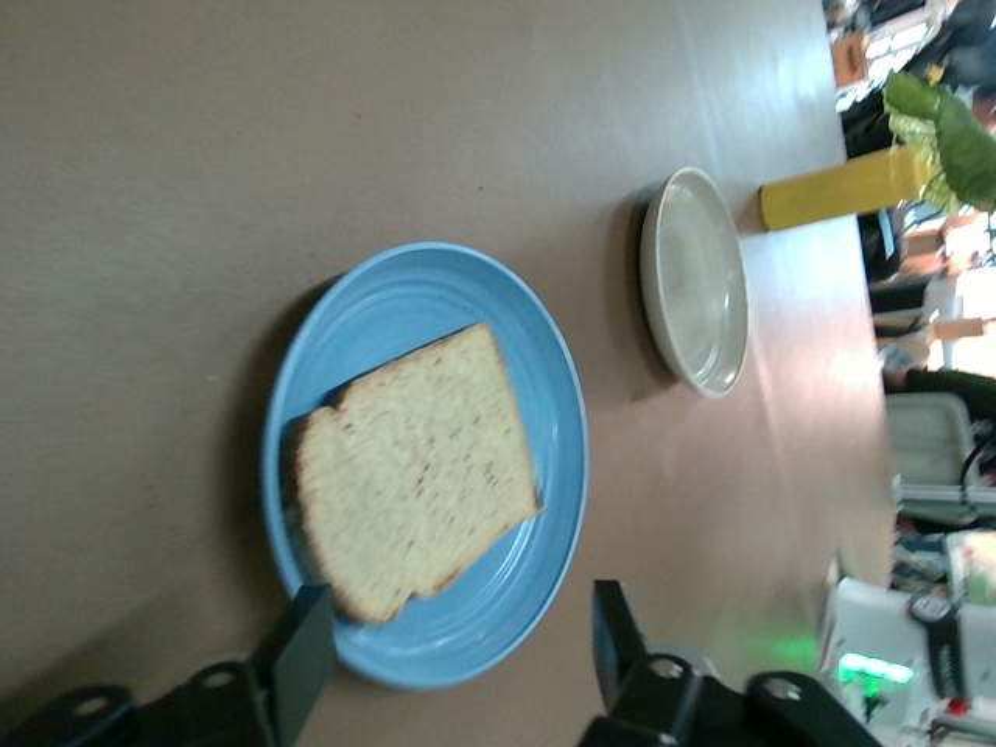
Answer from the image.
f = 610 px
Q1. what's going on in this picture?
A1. a slice of bread sits on a blue plate on a table, with a pale dish and a yellow cylinder holding something green and leafy nearby.

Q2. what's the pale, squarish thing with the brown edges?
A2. a slice of bread

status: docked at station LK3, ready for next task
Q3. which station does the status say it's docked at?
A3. it's docked at station LK3.

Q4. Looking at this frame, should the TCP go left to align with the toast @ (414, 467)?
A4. yes

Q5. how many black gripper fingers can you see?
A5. there are two black gripper fingers.

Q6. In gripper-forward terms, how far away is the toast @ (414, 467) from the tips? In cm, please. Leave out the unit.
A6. 10

